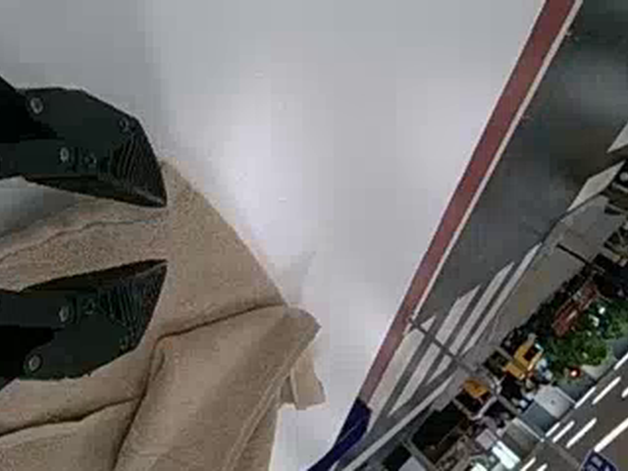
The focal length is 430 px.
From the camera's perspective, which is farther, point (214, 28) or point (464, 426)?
point (464, 426)

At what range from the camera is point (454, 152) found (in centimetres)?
46.7

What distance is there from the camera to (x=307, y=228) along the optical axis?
1.243 feet

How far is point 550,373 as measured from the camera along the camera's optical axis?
9765 mm

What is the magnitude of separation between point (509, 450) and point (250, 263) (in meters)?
11.049

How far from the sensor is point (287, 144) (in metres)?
0.307

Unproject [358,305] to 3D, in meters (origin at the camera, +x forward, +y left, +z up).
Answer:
(0.538, -0.056, -0.088)

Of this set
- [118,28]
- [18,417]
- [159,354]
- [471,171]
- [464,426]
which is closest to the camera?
[118,28]

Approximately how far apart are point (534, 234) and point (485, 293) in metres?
0.967

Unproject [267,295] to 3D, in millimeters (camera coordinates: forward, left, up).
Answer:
(343, 37, -48)

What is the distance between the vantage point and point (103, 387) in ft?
0.949

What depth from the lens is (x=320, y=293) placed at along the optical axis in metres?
0.462

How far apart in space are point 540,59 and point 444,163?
2.538 metres

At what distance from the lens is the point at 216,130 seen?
0.262m

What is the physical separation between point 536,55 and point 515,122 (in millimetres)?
464

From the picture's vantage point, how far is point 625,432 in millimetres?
7298

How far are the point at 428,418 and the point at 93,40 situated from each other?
9855mm

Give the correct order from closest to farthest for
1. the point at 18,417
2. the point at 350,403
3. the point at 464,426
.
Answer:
the point at 18,417, the point at 350,403, the point at 464,426

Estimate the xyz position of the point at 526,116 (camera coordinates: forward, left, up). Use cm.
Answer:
(287.6, -144.3, 80.6)

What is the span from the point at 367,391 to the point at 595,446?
21.876 feet

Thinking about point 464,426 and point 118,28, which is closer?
point 118,28

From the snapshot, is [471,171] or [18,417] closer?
[18,417]

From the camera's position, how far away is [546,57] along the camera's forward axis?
2538mm
